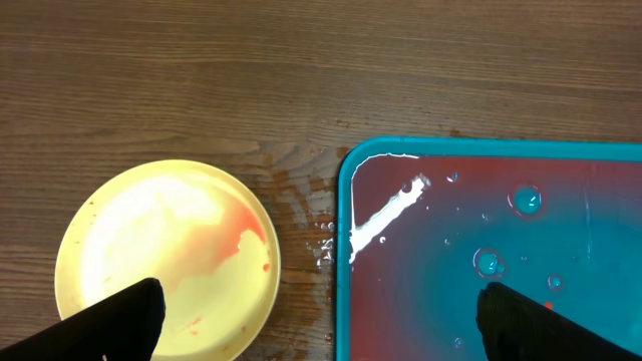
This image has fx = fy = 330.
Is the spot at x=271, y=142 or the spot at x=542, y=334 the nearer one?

the spot at x=542, y=334

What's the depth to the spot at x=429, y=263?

around 31.5 cm

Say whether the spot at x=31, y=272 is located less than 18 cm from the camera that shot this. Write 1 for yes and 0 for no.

0

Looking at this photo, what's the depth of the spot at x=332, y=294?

around 30.7 cm

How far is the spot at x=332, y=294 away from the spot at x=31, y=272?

around 27.8 cm

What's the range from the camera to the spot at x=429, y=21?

around 36.9 cm

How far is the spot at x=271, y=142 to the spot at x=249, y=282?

around 13.7 cm

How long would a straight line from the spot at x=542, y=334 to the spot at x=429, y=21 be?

around 37.7 cm

